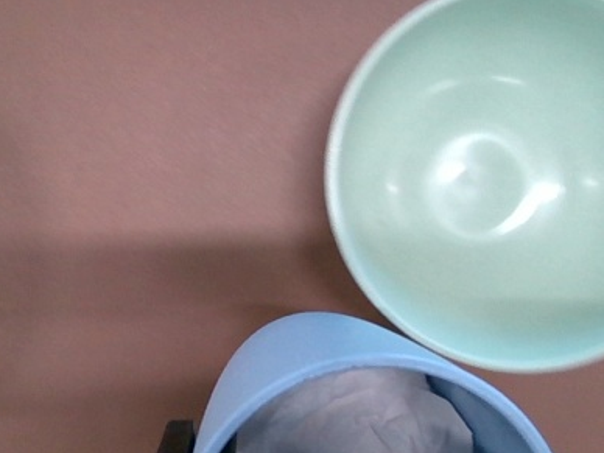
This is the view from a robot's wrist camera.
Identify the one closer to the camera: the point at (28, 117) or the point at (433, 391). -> The point at (433, 391), it seems.
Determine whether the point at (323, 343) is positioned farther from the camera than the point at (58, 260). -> no
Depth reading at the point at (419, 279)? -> Maybe 9.6 in.
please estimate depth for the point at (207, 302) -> That's 10.2 in.
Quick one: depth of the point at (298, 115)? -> Somewhere near 10.2 in.
